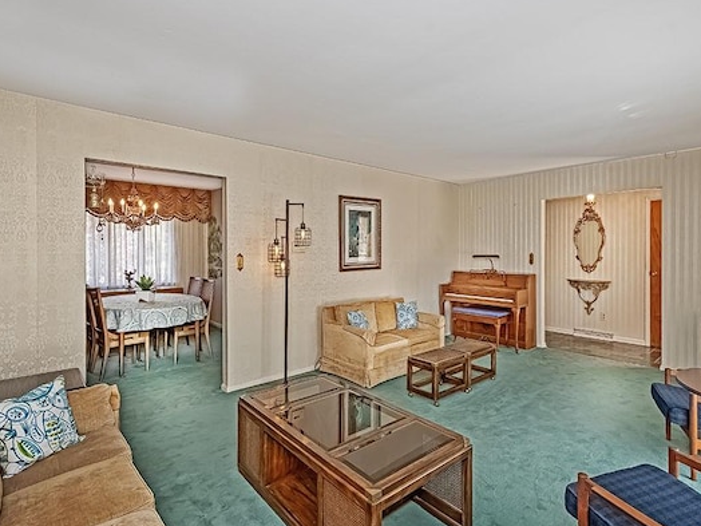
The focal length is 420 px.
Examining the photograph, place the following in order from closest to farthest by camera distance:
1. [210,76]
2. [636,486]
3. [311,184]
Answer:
1. [636,486]
2. [210,76]
3. [311,184]

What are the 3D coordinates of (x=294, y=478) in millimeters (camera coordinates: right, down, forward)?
(-342, 1356, 2676)

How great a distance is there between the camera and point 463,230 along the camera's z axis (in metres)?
7.18

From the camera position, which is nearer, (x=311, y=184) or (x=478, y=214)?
(x=311, y=184)

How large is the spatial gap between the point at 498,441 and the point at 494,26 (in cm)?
284

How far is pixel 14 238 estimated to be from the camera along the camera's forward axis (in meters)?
3.27

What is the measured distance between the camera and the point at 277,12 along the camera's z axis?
2023mm

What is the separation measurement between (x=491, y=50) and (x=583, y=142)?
259 cm

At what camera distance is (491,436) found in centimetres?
324

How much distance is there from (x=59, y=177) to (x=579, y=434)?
459 centimetres

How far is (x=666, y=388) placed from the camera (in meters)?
3.03

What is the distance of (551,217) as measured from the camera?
723 centimetres

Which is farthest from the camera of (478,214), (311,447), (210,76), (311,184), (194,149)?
(478,214)

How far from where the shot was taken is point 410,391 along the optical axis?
14.0 feet

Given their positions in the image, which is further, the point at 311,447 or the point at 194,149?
the point at 194,149

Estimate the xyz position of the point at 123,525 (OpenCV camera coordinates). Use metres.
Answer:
(-0.88, 1.03, 1.72)

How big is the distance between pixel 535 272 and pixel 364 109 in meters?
4.15

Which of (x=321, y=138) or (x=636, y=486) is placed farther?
(x=321, y=138)

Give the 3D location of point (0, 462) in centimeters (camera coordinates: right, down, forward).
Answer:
(-169, 97, 216)

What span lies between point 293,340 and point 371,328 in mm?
968

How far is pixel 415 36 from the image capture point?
2201 millimetres

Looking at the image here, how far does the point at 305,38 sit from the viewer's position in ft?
7.40

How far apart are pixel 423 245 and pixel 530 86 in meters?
3.93
